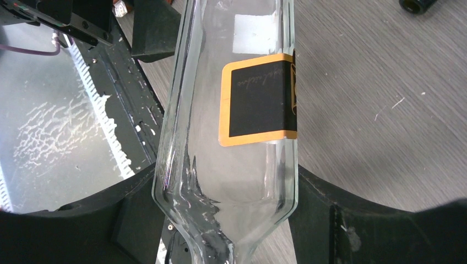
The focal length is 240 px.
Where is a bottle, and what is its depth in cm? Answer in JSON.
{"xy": [226, 194], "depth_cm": 9.9}
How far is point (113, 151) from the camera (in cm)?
43.0
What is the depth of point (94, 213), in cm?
6.7
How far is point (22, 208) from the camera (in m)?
0.53
